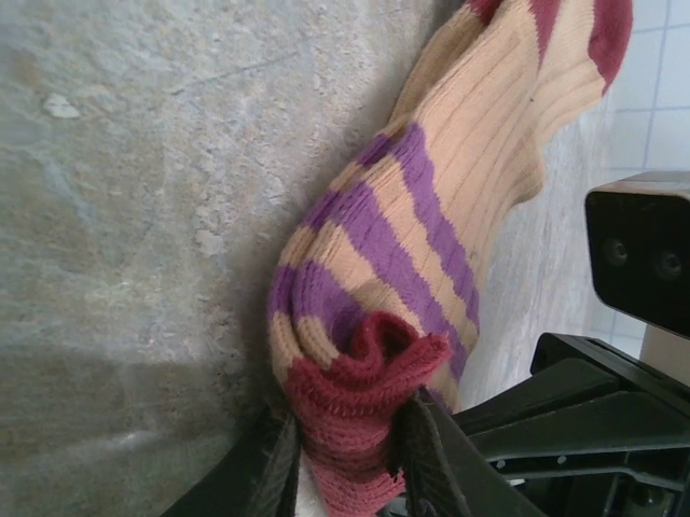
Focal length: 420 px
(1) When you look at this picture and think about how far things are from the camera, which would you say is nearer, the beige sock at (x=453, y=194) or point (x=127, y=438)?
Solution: That would be point (x=127, y=438).
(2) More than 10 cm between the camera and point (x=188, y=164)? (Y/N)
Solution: N.
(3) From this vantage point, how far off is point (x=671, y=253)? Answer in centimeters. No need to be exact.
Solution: It's 11 cm away.
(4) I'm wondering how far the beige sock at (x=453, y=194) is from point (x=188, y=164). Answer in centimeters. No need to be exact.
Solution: About 8 cm.
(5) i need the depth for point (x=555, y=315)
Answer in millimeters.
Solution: Roughly 317 mm.
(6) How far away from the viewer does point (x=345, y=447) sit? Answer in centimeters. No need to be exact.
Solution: I'd estimate 8 cm.
